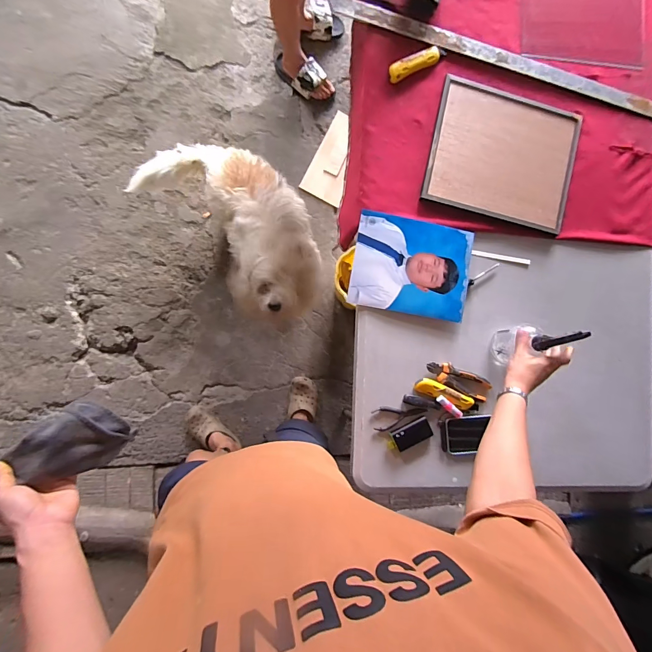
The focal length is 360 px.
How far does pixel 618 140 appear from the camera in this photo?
82.3 centimetres

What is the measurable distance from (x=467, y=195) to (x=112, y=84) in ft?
4.80

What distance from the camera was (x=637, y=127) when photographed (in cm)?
82.7

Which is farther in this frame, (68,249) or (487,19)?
(68,249)

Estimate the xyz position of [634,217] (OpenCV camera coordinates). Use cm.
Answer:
(71.4, -25.0, 80.5)

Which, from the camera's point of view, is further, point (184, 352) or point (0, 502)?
point (184, 352)

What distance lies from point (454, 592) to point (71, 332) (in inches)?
61.65

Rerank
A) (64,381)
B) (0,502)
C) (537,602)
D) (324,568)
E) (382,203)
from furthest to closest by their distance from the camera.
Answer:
(64,381)
(382,203)
(0,502)
(324,568)
(537,602)

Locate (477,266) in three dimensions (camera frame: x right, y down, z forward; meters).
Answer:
(0.334, -0.129, 0.776)

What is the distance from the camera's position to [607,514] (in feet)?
4.98

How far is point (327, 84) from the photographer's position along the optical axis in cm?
147.5

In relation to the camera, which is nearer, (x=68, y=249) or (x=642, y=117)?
(x=642, y=117)

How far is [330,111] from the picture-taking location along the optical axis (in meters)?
1.51

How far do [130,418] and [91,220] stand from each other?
768 millimetres

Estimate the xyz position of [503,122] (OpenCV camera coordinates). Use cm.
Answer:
(40.0, -45.4, 80.4)

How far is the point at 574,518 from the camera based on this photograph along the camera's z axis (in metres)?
1.52

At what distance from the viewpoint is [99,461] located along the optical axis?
0.55m

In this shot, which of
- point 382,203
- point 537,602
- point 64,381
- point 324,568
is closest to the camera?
point 537,602

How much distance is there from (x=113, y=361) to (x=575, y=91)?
1650 mm

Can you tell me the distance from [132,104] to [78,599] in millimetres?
1645

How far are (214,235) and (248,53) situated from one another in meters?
0.76

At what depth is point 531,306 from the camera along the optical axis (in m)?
0.79

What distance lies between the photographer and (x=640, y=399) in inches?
30.43
